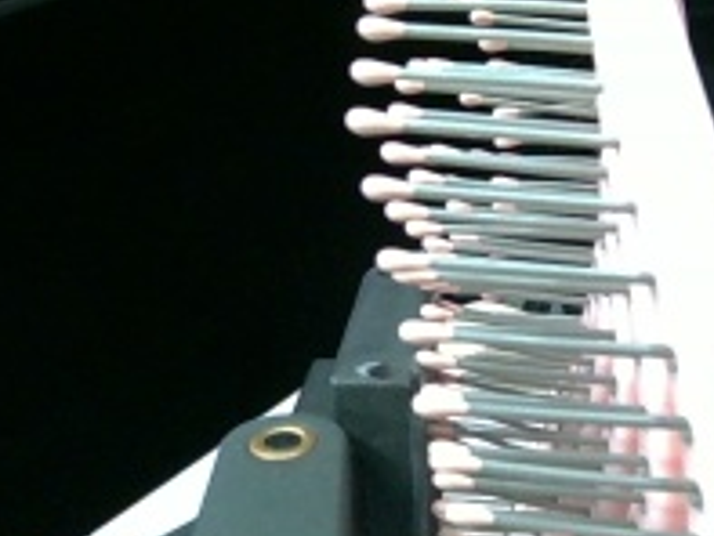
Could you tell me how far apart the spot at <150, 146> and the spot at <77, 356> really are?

around 285 mm

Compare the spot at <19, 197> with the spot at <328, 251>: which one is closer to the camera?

the spot at <19, 197>

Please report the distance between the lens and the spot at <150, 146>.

around 1058 mm

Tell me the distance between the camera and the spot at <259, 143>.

around 1134 mm

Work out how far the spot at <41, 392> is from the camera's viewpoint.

around 1049 mm

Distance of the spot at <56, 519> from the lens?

around 1089 mm

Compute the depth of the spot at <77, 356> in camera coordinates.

around 1064 mm

